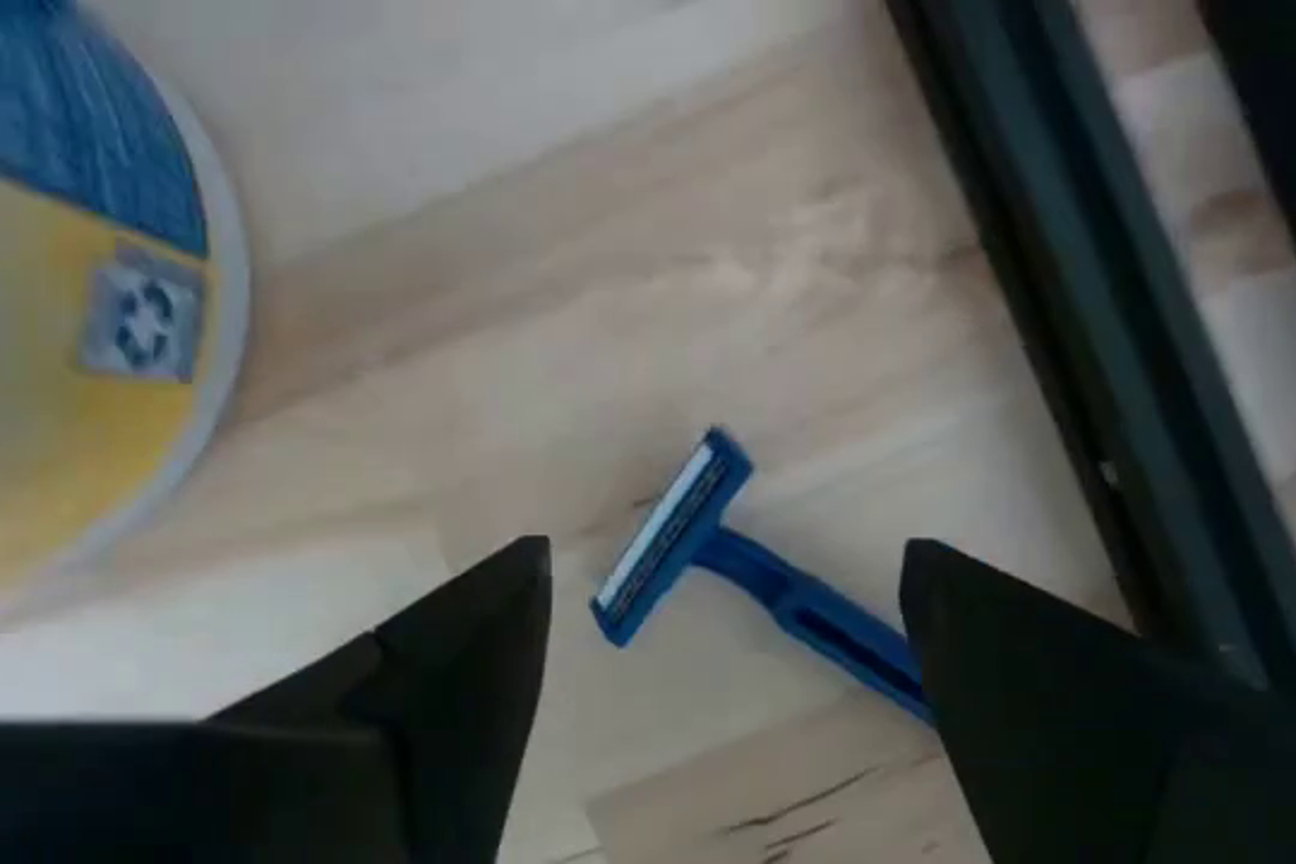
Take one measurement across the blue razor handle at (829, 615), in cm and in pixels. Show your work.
Actual size ≈ 1.1 cm
Opposite edges: (809, 646), (842, 597)
Size in the image = √((842 − 809)² + (646 − 597)²) = 59 px
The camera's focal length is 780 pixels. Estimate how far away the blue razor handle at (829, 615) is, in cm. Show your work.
Depth = focal length × actual size ÷ size in the image = 780 × 1.1 ÷ 59 = 14.5 cm
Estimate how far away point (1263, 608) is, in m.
0.13
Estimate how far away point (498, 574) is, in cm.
9.1
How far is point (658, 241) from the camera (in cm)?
14.5
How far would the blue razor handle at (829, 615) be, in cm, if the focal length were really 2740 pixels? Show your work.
Depth = focal length × actual size ÷ size in the image = 2740 × 1.1 ÷ 59 = 51.1 cm
